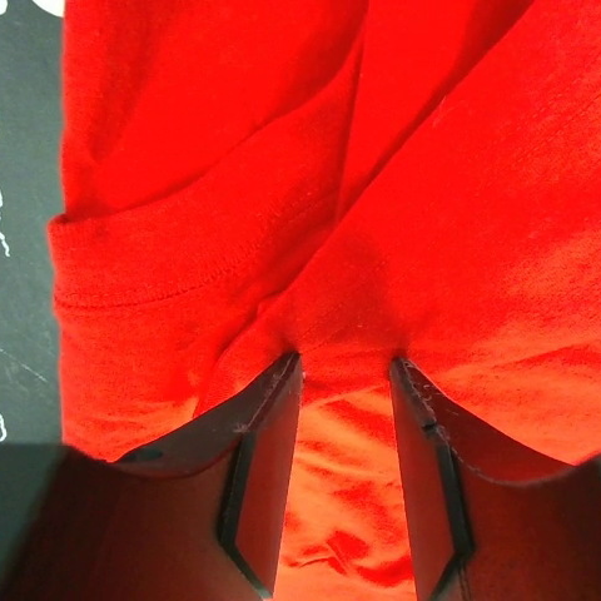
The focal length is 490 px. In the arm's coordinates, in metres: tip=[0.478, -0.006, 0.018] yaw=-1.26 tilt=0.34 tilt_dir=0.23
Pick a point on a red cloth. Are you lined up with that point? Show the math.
Red cloth: at (493, 190)
Spot straight below the gripper: (343, 368)
Error right in the image ≈ 0.036 m
Error up in the image ≈ 0.057 m
Image right, in the arm's axes = (cos(yaw), sin(yaw)) = (cos(-1.26), sin(-1.26)) = (0.306, -0.952)
Image up, in the arm's axes = (-sin(yaw), cos(yaw)) = (0.952, 0.306)
Move = error right × image right + error up × image up = 0.036 × (0.306, -0.952) + 0.057 × (0.952, 0.306) = (0.065, -0.017) m
Goal = tip + move = (0.478, -0.006) + (0.065, -0.017) = (0.543, -0.023) m
Distance to move = √(0.065² + (-0.017)²) = 0.067 m
Lined up (within 0.02 m)? 0.067 ≥ 0.02, so no
